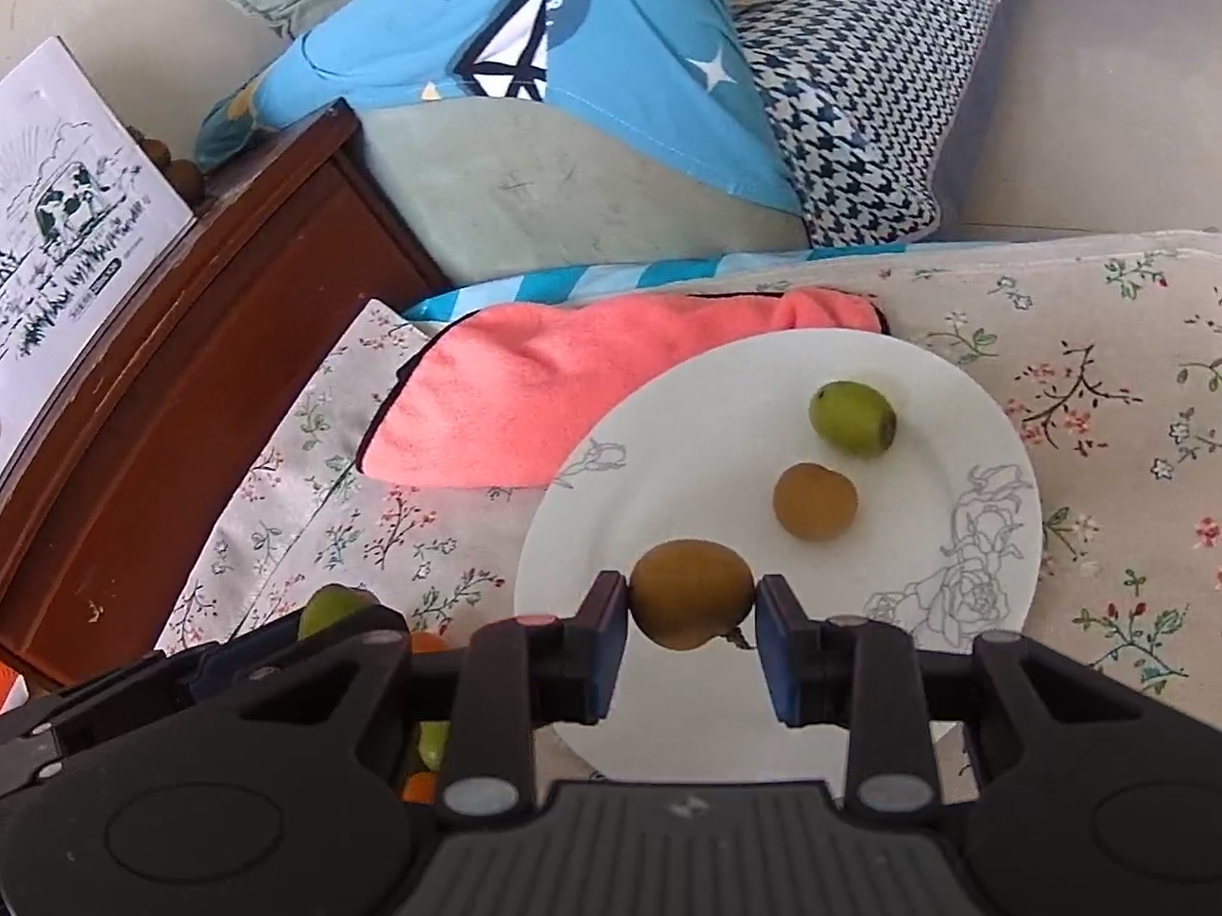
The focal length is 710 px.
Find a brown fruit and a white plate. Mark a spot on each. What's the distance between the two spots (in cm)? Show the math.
Brown fruit: at (815, 503), depth ~ 24.4 cm
White plate: at (940, 549), depth ~ 23.2 cm
Offset in the image plane ~ 4.6 cm
Depth offset = 24.4 - 23.2 = 1.2 cm
Distance = sqrt(offset in the image plane**2 + depth offset**2) = sqrt(4.6**2 + 1.2**2) = 4.8 cm
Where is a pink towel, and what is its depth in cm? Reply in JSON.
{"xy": [499, 400], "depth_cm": 36.2}
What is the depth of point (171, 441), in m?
0.384
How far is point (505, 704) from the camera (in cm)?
7.3
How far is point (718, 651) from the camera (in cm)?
24.5
